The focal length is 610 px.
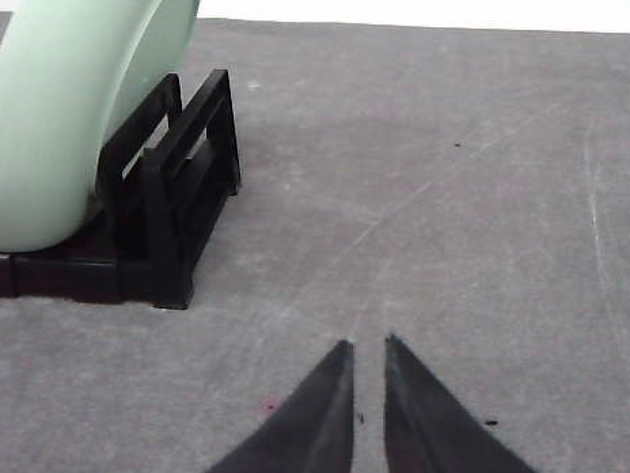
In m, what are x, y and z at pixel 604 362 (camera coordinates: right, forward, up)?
(0.132, 0.272, -0.057)

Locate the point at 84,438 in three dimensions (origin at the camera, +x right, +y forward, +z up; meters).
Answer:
(-0.089, 0.252, -0.078)

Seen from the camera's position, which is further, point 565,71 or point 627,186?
point 565,71

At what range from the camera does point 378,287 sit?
1.046ft

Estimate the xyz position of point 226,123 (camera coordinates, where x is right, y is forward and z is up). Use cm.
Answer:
(-5.3, 37.1, 6.8)

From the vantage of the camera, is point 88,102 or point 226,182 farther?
point 226,182

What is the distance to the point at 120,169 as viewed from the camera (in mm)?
279

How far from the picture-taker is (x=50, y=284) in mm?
316

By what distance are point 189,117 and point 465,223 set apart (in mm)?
170

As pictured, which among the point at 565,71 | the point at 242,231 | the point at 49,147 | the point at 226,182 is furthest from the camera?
the point at 565,71

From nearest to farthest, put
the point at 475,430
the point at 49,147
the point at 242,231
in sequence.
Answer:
the point at 475,430 → the point at 49,147 → the point at 242,231

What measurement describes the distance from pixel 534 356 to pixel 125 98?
220 millimetres

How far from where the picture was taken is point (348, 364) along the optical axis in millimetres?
114

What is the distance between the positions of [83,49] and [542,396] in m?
0.23

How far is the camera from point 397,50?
24.36 inches

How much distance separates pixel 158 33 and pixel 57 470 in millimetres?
189

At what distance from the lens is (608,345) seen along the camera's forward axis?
0.28 m

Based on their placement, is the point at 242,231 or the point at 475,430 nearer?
the point at 475,430

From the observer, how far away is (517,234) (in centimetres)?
35.4

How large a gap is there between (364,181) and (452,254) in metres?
0.09

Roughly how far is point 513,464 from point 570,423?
0.19 m

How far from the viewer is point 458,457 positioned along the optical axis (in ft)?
0.26

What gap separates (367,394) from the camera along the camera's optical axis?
0.26 meters
